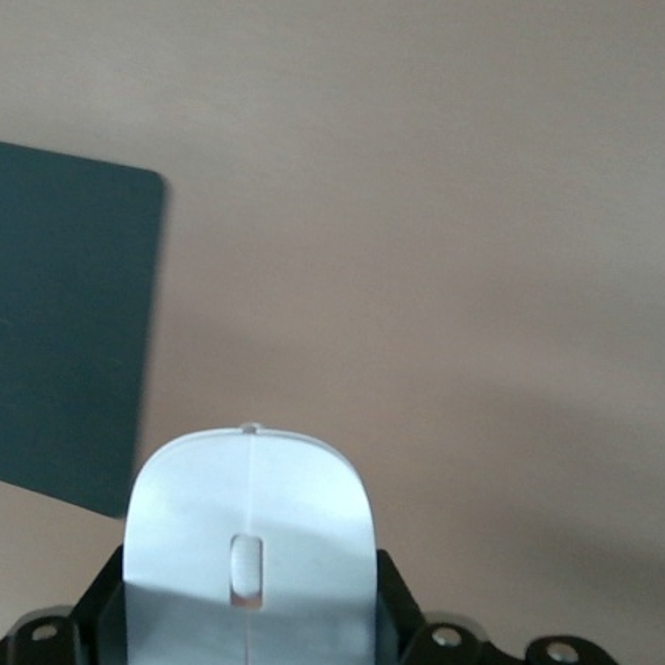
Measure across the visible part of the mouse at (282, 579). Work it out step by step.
Real size ≈ 5.3 cm
Opposite edges: (124, 579), (376, 579)
Size in the image = 376 - 124 = 252 px
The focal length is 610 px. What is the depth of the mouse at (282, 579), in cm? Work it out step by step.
Depth = focal length * real size / size in the image = 610 * 5.3 / 252 = 12.8 cm
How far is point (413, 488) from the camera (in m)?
0.323
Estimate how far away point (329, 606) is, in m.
0.125
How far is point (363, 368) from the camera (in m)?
0.313
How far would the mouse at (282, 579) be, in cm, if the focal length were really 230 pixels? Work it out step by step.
Depth = focal length * real size / size in the image = 230 * 5.3 / 252 = 4.8 cm
